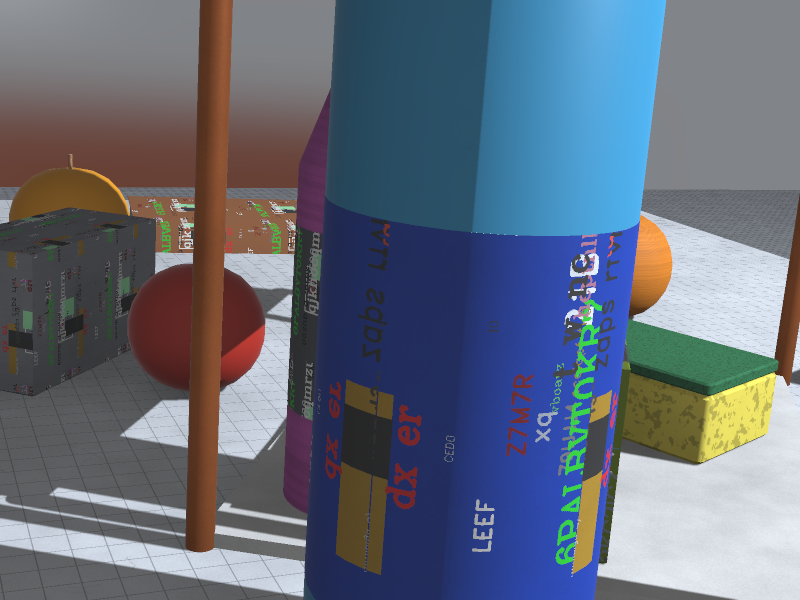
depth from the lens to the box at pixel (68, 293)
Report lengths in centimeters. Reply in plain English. About 62.1 centimetres from the camera.
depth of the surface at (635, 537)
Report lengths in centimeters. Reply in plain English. About 47.7 centimetres from the camera.
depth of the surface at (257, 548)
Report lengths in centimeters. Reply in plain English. About 45.3 centimetres from the camera.
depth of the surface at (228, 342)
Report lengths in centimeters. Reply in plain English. About 60.1 centimetres from the camera.
